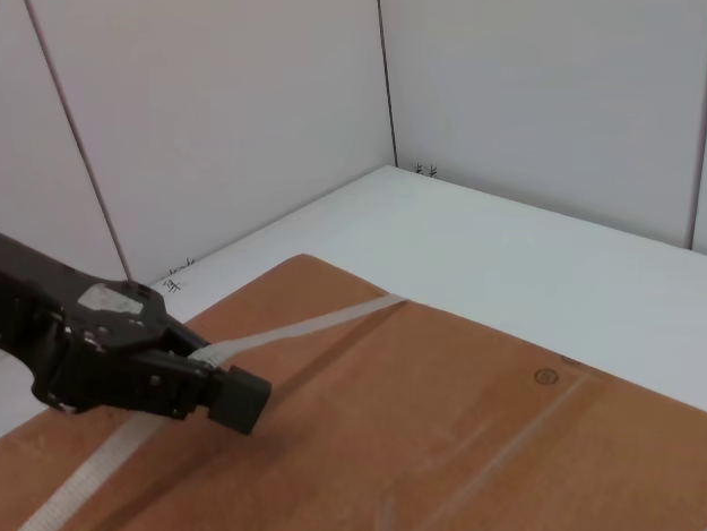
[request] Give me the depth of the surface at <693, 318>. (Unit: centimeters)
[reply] roughly 58.6 centimeters
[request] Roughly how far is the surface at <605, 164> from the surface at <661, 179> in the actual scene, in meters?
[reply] roughly 0.063 meters
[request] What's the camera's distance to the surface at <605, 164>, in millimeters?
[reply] roughly 737 millimeters
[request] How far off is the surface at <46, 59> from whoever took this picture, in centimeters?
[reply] roughly 65.1 centimeters
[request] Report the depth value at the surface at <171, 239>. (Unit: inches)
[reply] roughly 31.6 inches
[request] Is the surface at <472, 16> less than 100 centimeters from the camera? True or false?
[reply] true
